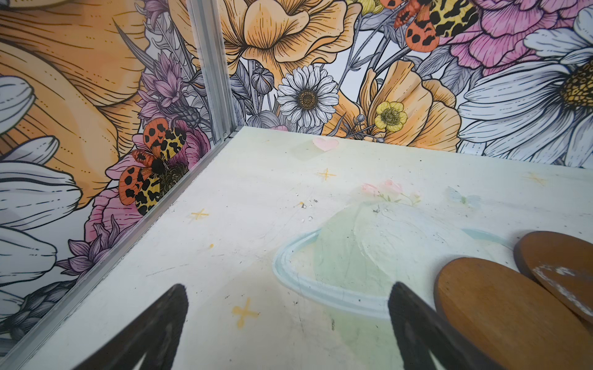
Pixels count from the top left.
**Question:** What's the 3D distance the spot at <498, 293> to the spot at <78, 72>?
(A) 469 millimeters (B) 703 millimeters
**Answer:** (A) 469 millimeters

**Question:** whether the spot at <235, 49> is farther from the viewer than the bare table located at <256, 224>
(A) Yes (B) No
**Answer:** (A) Yes

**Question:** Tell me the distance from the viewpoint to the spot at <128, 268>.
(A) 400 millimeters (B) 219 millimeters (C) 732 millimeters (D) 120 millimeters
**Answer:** (B) 219 millimeters

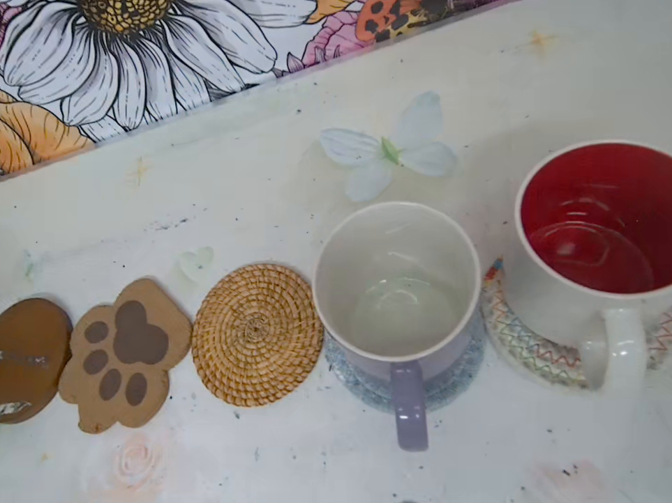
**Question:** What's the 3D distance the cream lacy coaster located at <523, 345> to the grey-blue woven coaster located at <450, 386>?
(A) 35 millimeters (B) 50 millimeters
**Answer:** (B) 50 millimeters

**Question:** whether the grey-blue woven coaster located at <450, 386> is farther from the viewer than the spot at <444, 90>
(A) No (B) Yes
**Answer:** (A) No

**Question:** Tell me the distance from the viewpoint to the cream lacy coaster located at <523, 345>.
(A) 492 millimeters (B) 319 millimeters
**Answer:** (B) 319 millimeters

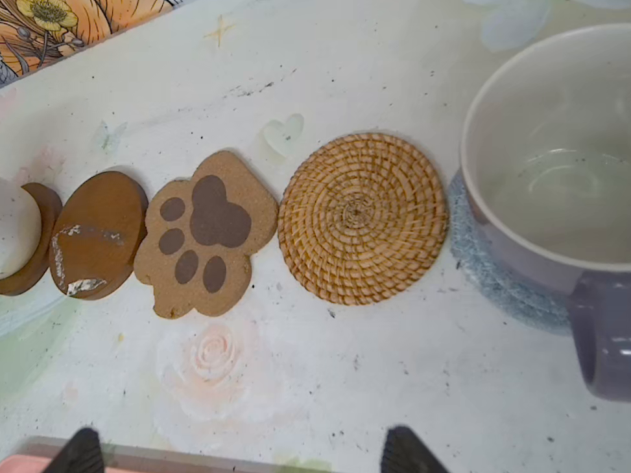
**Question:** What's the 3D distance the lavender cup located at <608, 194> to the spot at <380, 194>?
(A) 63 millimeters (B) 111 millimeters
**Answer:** (B) 111 millimeters

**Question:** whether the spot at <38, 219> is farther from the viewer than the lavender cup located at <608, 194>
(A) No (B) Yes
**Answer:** (B) Yes

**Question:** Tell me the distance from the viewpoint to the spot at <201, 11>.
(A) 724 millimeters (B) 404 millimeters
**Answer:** (B) 404 millimeters

